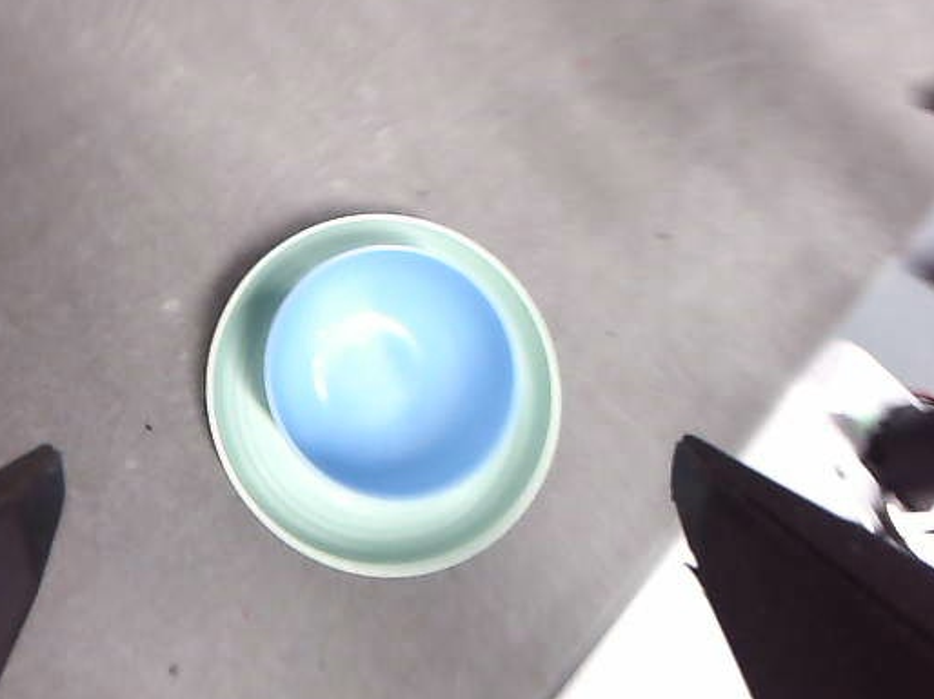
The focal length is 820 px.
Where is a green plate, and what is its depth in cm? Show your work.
Position in the image: (244, 431)
Edge pixels: (382, 215), (382, 576)
Size in pixels = 576 - 215 = 361 px
Actual size ≈ 20.4 cm
Depth = focal length * actual size / size in pixels = 820 * 20.4 / 361 = 46.3 cm
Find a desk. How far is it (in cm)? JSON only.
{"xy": [142, 68], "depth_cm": 50.6}
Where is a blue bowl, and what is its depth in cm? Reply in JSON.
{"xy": [389, 367], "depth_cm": 47.5}
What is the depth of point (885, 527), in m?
0.504
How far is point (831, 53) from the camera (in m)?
0.615
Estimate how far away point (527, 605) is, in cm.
46.0
